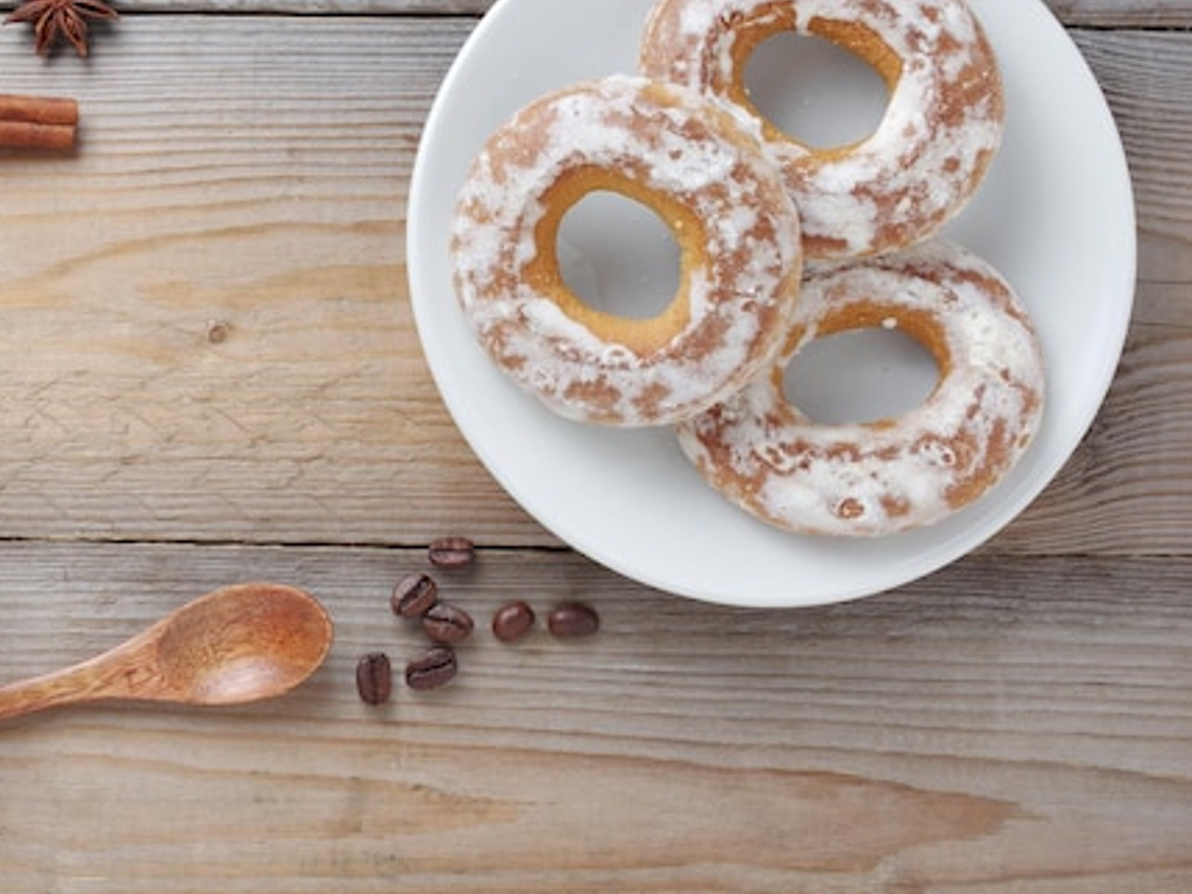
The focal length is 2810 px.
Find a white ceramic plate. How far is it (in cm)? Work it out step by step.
Pixel: (1009, 226)
Opposite edges: (424, 349), (1120, 149)
Size in pixels = √((1120 − 424)² + (349 − 149)²) = 724 px
Physical size ≈ 16.7 cm
Distance from the camera = focal length × physical size ÷ size in pixels = 2810 × 16.7 ÷ 724 = 64.8 cm
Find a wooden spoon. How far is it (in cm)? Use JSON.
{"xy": [135, 669], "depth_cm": 66.8}
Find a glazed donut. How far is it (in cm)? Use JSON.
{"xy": [870, 29], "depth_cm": 63.4}
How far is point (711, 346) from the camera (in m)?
0.619
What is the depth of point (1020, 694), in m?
0.677
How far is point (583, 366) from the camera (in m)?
0.627
